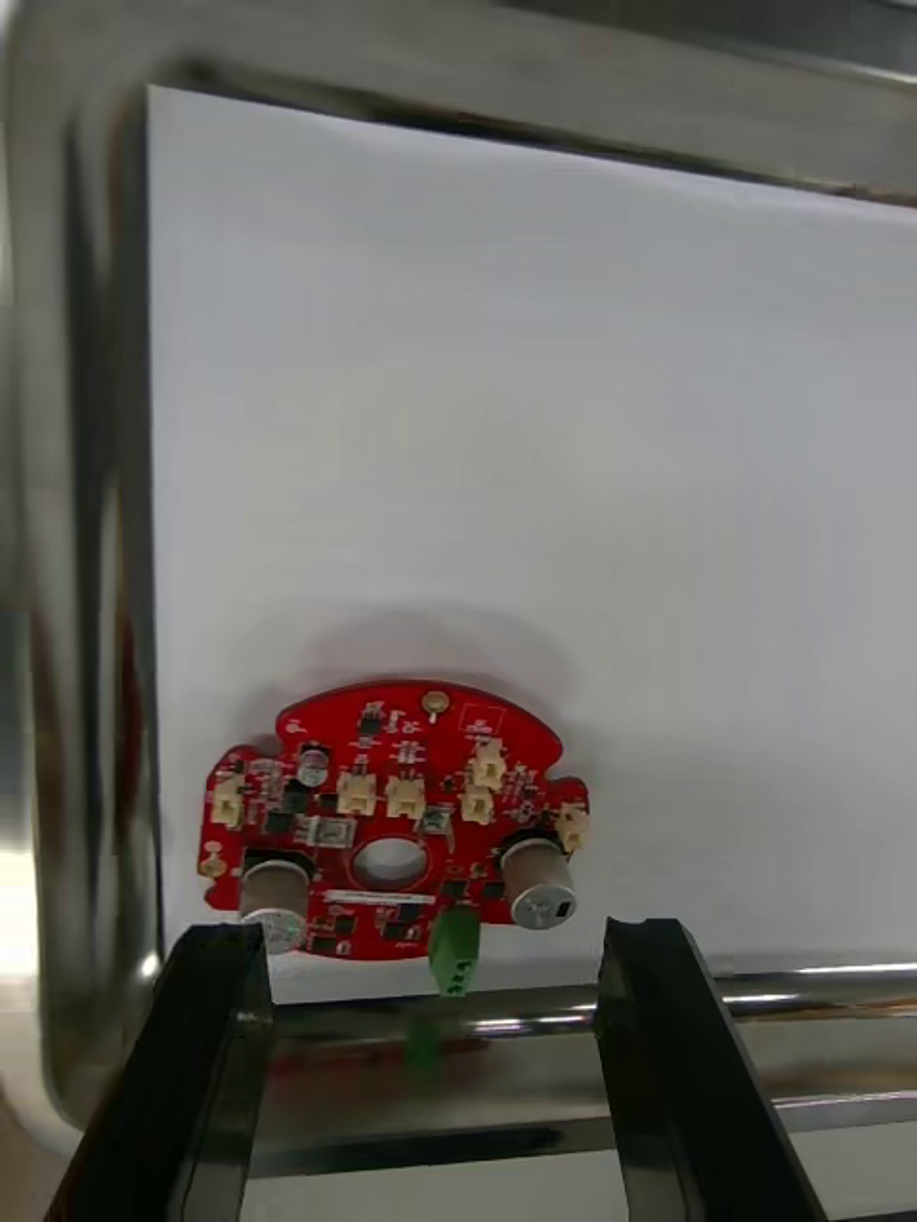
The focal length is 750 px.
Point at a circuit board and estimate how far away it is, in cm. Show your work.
Position in the image: (392, 808)
Endpoints: (203, 820), (587, 820)
Apparent size = 587 − 203 = 384 px
Real size ≈ 9.0 cm
Depth = focal length × real size / apparent size = 750 × 9.0 / 384 = 17.6 cm
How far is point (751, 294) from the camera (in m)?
0.164
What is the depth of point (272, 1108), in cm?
18.3
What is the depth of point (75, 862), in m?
0.161
